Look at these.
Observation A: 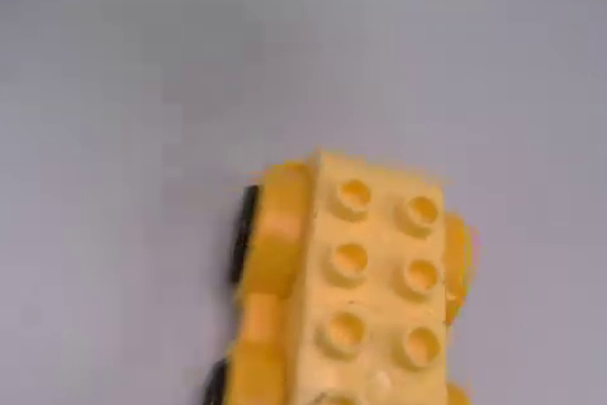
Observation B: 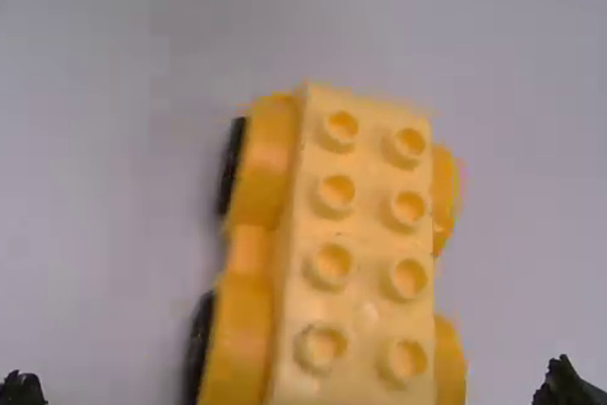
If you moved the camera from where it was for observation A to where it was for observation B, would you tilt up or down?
down

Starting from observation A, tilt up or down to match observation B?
down

